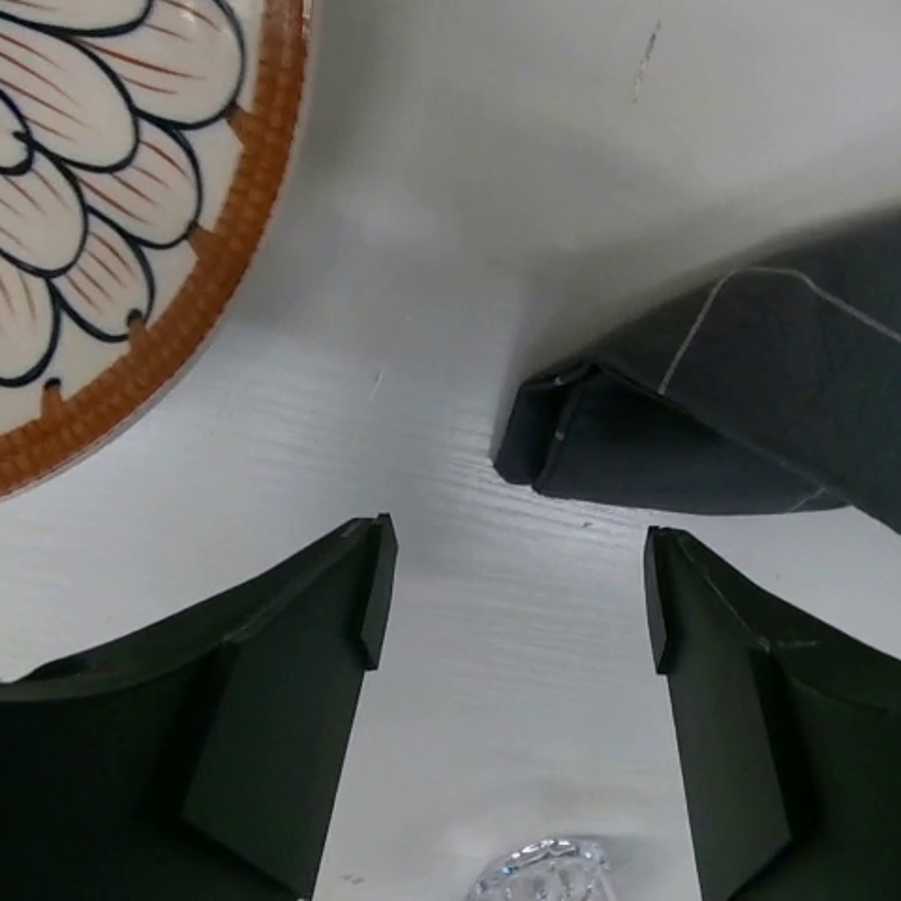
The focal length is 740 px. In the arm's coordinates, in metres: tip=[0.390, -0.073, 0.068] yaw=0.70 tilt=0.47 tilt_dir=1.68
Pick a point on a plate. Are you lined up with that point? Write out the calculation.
Plate: pixel (121, 130)
Where the gripper would land: (468, 428)
Error right in the image ≈ -0.062 m
Error up in the image ≈ 0.075 m
Image right, in the arm's axes = (cos(yaw), sin(yaw)) = (cos(0.70), sin(0.70)) = (0.765, 0.644)
Image up, in the arm's axes = (-sin(yaw), cos(yaw)) = (-0.644, 0.765)
Move = error right × image right + error up × image up = -0.062 × (0.765, 0.644) + 0.075 × (-0.644, 0.765) = (-0.096, 0.017) m
Goal = tip + move = (0.390, -0.073) + (-0.096, 0.017) = (0.294, -0.056) m
Length of the move = √((-0.096)² + 0.017²) = 0.097 m
Lined up (within 0.02 m)? 0.097 ≥ 0.02, so no
